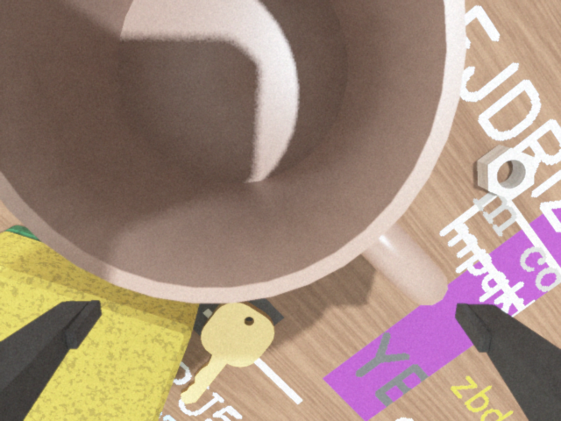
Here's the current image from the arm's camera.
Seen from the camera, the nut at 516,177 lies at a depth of 6 in.
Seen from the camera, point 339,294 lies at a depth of 7 in.
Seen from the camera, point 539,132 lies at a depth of 6 in.
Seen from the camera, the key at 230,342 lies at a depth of 7 in.
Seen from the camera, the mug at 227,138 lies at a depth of 6 in.
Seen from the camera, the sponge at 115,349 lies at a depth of 6 in.
